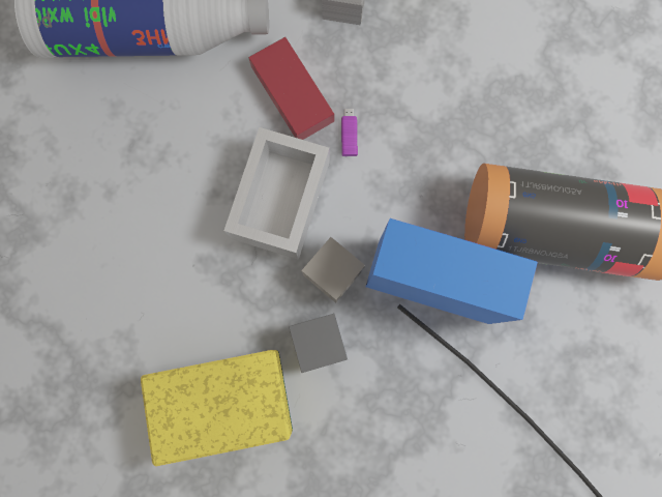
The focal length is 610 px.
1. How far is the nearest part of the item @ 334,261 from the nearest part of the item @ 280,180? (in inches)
0.4
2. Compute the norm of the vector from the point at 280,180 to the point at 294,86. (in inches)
3.0
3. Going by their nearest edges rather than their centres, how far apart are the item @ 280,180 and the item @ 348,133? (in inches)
0.4
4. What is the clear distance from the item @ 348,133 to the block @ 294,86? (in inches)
0.2
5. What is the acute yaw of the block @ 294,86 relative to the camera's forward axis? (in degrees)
32
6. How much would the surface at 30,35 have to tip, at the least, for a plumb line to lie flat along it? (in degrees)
34
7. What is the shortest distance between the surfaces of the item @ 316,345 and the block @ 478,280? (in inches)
1.3
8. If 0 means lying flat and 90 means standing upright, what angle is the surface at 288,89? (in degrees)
0
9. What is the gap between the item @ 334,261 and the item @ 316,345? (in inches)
0.4
